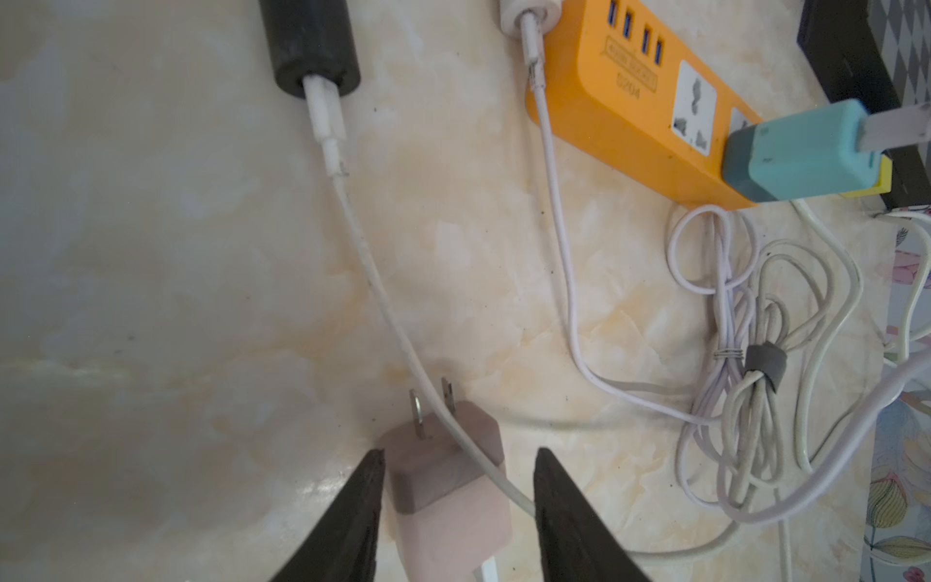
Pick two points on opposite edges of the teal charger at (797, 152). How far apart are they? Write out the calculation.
Physical span ~ 3.9 cm
Endpoints: (788, 116), (809, 196)
Span in pixels = sqrt((809 - 788)**2 + (196 - 116)**2) = 83 px
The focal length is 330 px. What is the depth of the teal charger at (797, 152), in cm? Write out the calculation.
Distance from the camera = focal length * physical span / span in pixels = 330 * 3.9 / 83 = 15.5 cm
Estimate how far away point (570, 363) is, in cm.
16.5
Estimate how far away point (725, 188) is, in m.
0.177
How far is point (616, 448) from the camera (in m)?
0.184
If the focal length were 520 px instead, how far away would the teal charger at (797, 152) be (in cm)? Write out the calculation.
Distance from the camera = focal length * physical span / span in pixels = 520 * 3.9 / 83 = 24.4 cm
